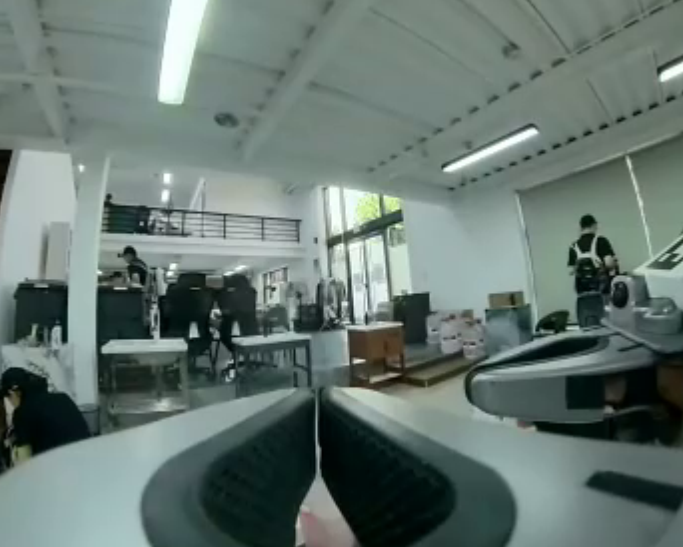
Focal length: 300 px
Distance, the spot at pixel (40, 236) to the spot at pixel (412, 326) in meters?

That's roughly 6.17 meters.

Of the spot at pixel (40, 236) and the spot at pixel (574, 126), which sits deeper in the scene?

The spot at pixel (574, 126) is deeper.

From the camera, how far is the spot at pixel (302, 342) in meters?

3.20 meters from the camera.

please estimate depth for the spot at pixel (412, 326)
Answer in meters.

Roughly 5.80 meters.

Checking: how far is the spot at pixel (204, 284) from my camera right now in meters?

Looks like 3.15 meters.

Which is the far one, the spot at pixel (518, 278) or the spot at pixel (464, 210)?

The spot at pixel (464, 210) is further away.

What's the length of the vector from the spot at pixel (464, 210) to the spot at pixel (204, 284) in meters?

That's roughly 4.91 meters.

